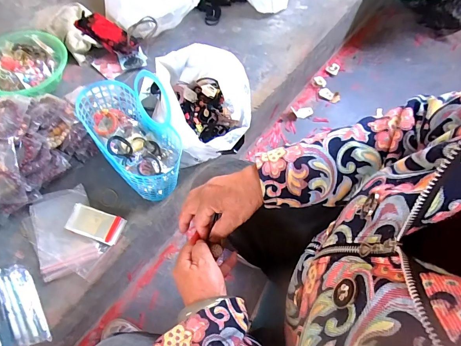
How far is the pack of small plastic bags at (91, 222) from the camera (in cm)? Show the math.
Edge pixels: (70, 215), (120, 234)
True size ≈ 12.1 cm
Size in pixels = √((120 - 70)² + (234 - 215)²) = 53 px
Focal length ≈ 310 px
Distance from the camera = focal length × true size / size in pixels = 310 × 12.1 / 53 = 70.8 cm
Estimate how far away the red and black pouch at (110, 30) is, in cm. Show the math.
Edge pixels: (81, 16), (132, 51)
True size ≈ 18.9 cm
Size in pixels = √((132 - 81)² + (51 - 16)²) = 62 px
Distance from the camera = focal length × true size / size in pixels = 310 × 18.9 / 62 = 94.5 cm
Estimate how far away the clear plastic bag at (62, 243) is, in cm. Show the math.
Edge pixels: (55, 191), (83, 278)
True size ≈ 20.1 cm
Size in pixels = √((83 - 55)² + (278 - 191)²) = 91 px
Distance from the camera = focal length × true size / size in pixels = 310 × 20.1 / 91 = 68.5 cm
